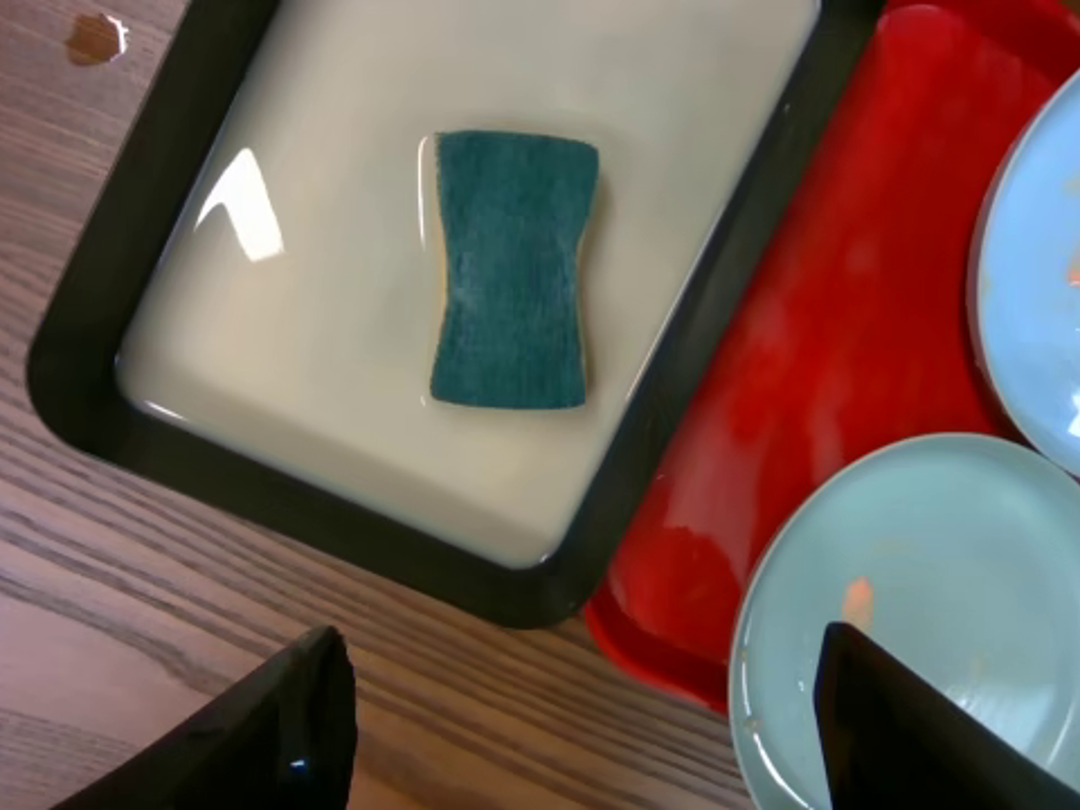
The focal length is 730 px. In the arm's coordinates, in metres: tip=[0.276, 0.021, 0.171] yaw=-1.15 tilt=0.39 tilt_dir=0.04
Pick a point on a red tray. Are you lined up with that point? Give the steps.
Red tray: pixel (842, 374)
Spot straight below the gripper: (509, 450)
Error right in the picture ≈ 0.132 m
Error up in the picture ≈ 0.028 m
Picture right, in the arm's axes = (cos(yaw), sin(yaw)) = (cos(-1.15), sin(-1.15)) = (0.408, -0.913)
Picture up, in the arm's axes = (-sin(yaw), cos(yaw)) = (0.913, 0.408)
Move = error right · picture right + error up · picture up = 0.132 · (0.408, -0.913) + 0.028 · (0.913, 0.408) = (0.079, -0.109) m
New position = tip + move = (0.276, 0.021) + (0.079, -0.109) = (0.355, -0.088) m
Length of the move = √(0.079² + (-0.109)²) = 0.135 m
Lined up (within 0.02 m)? 0.135 ≥ 0.02, so no
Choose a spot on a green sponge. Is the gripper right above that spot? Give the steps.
Green sponge: pixel (518, 178)
Spot straight below the gripper: (509, 450)
Error right in the picture ≈ 0.001 m
Error up in the picture ≈ 0.093 m
Picture right, in the arm's axes = (cos(yaw), sin(yaw)) = (cos(-1.15), sin(-1.15)) = (0.408, -0.913)
Picture up, in the arm's axes = (-sin(yaw), cos(yaw)) = (0.913, 0.408)
Move = error right · picture right + error up · picture up = 0.001 · (0.408, -0.913) + 0.093 · (0.913, 0.408) = (0.085, 0.037) m
New position = tip + move = (0.276, 0.021) + (0.085, 0.037) = (0.361, 0.058) m
Length of the move = √(0.085² + 0.037²) = 0.093 m
Lined up (within 0.02 m)? 0.093 ≥ 0.02, so no
